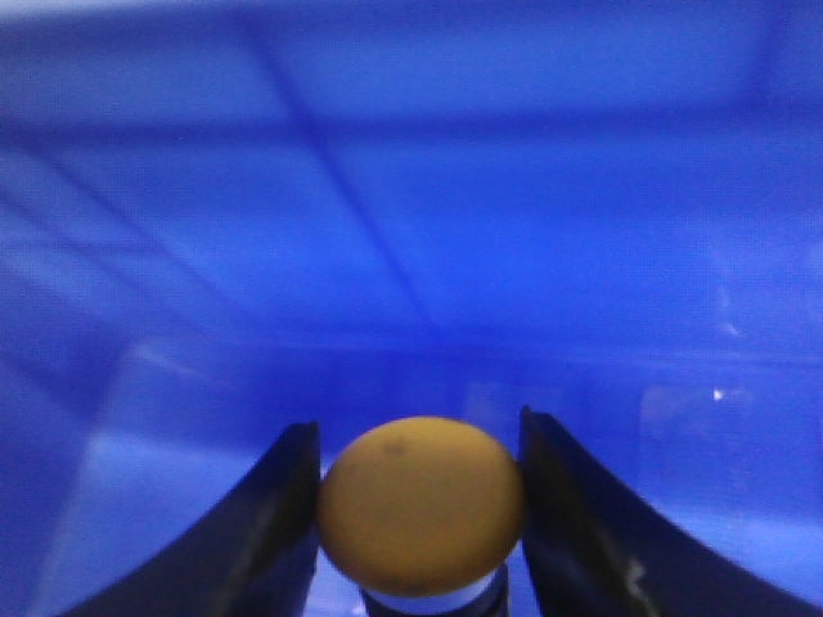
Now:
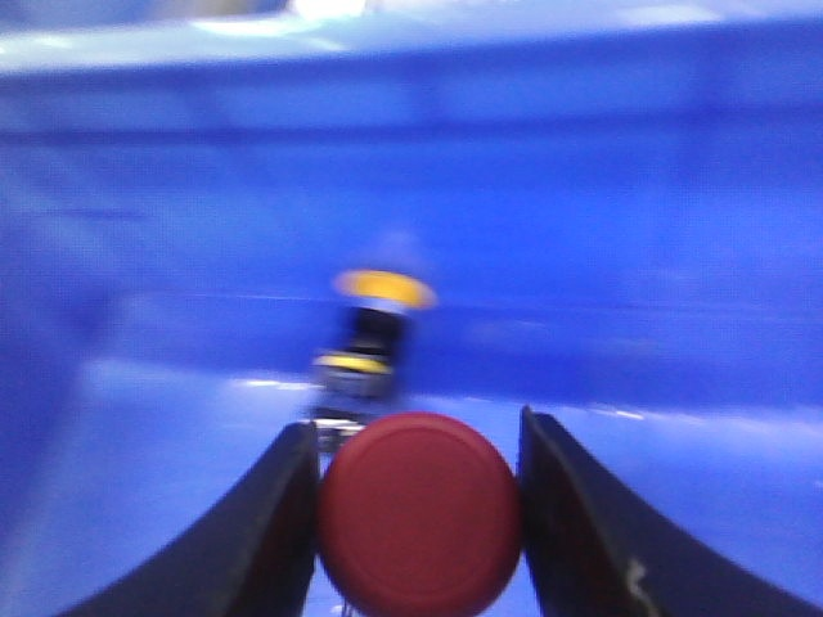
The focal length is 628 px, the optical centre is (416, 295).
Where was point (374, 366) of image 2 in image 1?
hidden
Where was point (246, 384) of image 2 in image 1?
hidden
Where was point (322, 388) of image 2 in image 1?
hidden
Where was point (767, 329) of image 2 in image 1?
out of view
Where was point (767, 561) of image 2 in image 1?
out of view
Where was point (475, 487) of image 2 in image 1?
moved
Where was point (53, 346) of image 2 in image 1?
[39, 415]
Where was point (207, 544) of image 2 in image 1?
on the gripper
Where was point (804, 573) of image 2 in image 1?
out of view
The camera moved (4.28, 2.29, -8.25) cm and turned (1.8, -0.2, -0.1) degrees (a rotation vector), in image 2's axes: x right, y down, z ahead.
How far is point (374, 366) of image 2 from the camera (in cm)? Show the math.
Match in image 1: hidden, so can't triangulate
Estimated depth: about 25.1 cm
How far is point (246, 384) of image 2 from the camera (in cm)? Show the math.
Match in image 1: hidden, so can't triangulate
Estimated depth: about 29.1 cm
